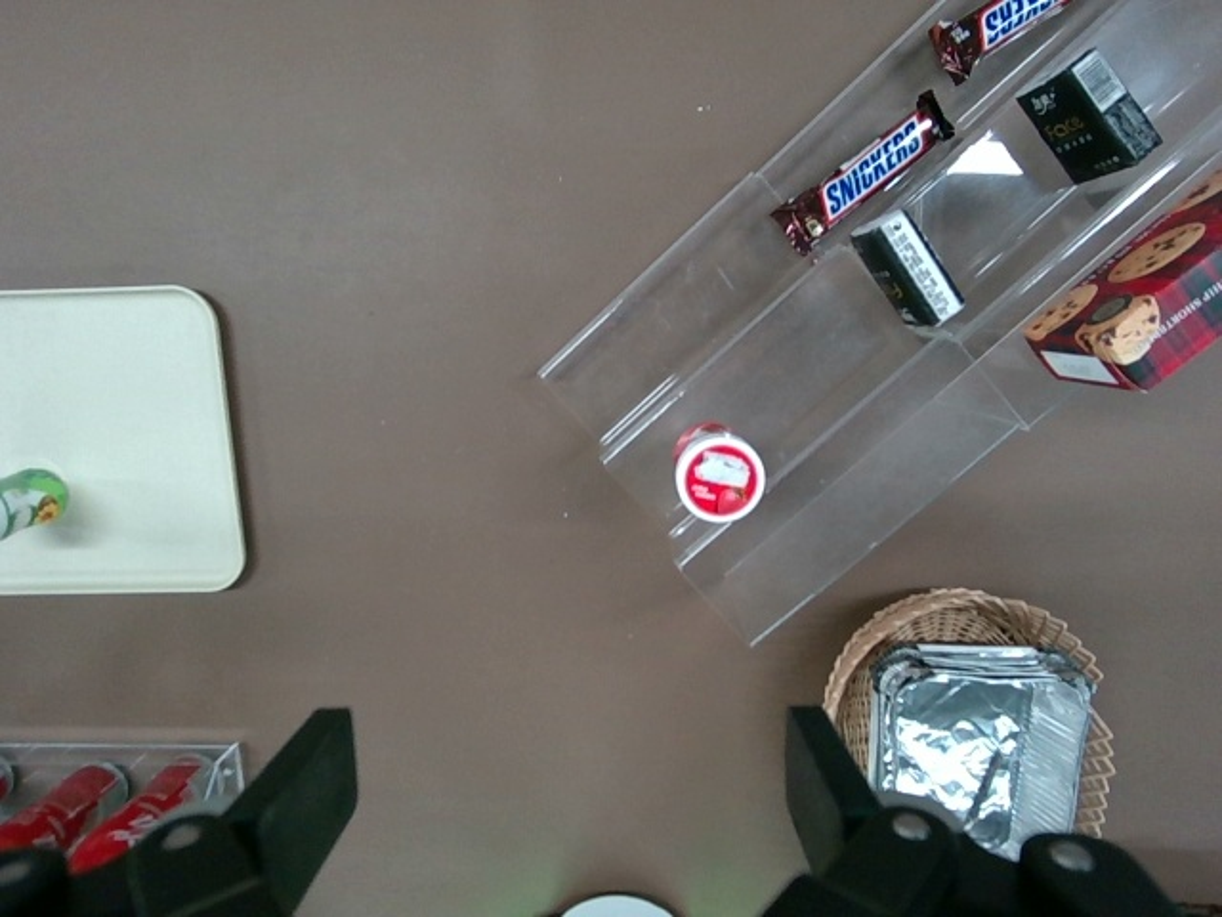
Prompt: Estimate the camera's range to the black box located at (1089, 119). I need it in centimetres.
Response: about 43.9 centimetres

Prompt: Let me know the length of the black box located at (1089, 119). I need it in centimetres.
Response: about 6.9 centimetres

